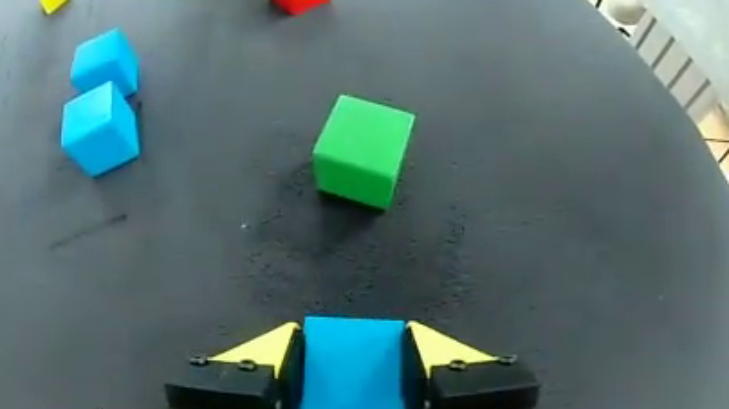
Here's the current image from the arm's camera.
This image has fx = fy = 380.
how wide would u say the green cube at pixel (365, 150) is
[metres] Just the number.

0.031

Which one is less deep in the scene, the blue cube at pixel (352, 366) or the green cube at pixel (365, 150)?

blue cube

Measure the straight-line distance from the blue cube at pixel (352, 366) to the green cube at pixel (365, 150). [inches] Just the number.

2.9

